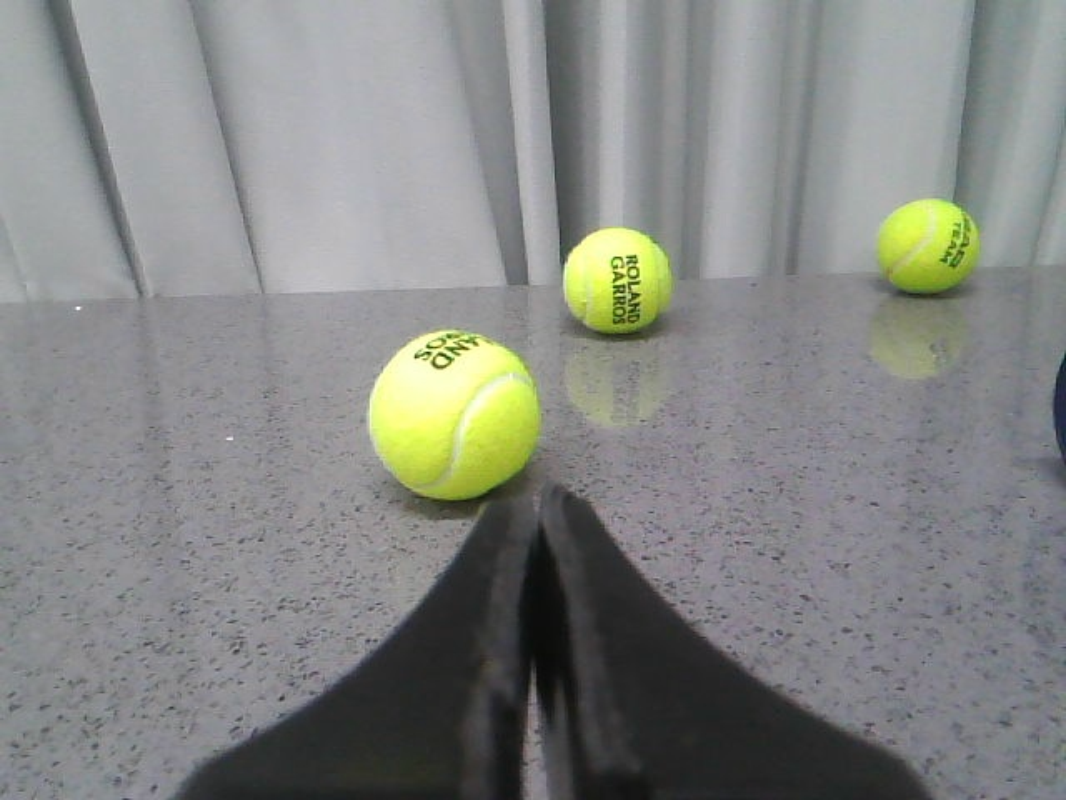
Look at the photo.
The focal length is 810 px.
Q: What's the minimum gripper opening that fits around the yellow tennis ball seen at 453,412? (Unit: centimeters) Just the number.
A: 6.6
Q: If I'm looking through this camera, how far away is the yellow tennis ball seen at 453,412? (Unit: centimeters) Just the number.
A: 30.2
